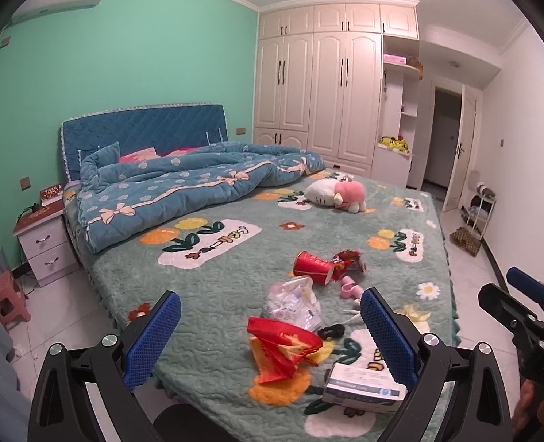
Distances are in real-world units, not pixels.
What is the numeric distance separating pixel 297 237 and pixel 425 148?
3662mm

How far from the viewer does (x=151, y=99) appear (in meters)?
1.647

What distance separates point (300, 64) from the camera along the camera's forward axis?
2221 mm

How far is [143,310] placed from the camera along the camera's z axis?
40.4 cm

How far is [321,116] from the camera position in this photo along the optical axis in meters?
2.365

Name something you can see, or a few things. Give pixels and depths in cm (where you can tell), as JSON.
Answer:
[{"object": "blue quilt", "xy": [182, 187], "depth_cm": 85.0}, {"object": "shiny red wrapper", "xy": [348, 258], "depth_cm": 53.3}, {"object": "red paper cup", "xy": [312, 266], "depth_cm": 49.4}, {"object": "white nightstand", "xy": [45, 245]}, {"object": "white medicine box", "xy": [365, 384], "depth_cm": 21.9}, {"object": "clear plastic bag", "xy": [293, 306]}]

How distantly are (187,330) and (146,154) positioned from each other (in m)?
1.736

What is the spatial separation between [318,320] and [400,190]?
1.308 meters

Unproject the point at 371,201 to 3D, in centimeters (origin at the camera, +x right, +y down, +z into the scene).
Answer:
(52.1, -10.9, 110.1)

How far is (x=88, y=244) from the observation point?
54.6 centimetres

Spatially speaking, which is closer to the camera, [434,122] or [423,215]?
[423,215]

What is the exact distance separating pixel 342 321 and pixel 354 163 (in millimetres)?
2254

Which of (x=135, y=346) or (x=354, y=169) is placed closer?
(x=135, y=346)

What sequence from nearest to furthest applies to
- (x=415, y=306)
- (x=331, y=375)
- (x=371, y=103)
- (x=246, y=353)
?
(x=331, y=375), (x=246, y=353), (x=415, y=306), (x=371, y=103)

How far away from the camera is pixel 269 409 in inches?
9.80

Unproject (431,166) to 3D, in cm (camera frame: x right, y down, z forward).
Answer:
(359.7, -127.7, 403.9)

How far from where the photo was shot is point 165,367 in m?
0.300

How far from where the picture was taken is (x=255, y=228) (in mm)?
771
